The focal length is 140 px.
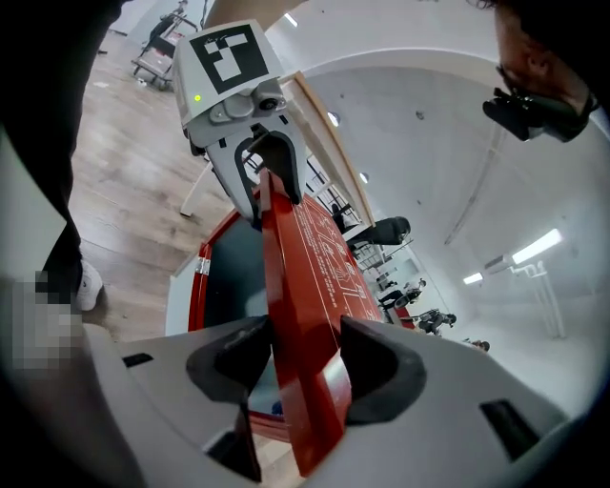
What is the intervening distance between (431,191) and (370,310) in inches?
216.67

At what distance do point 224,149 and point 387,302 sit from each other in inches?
201.79

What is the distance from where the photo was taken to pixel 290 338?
0.283 feet

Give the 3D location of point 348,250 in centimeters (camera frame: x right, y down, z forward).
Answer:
(7.3, 0.6, 22.9)

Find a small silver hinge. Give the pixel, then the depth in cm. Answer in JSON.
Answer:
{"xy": [201, 265], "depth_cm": 25.8}

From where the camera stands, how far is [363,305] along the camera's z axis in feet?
0.56

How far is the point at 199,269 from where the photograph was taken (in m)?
0.25

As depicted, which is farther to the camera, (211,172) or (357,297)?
(211,172)

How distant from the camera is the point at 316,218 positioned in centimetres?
23.1

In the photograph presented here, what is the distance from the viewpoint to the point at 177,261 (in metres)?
0.47

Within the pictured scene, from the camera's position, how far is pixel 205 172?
47.6 cm

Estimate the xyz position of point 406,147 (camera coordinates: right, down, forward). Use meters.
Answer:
(2.934, -2.846, 3.121)

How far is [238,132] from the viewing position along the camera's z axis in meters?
0.12

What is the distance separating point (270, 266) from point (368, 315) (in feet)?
0.45

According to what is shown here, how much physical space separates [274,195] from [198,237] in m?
0.65

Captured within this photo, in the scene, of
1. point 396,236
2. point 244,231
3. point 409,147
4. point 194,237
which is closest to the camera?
point 244,231

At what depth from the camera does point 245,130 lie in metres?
0.12

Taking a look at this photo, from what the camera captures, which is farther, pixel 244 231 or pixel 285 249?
pixel 244 231
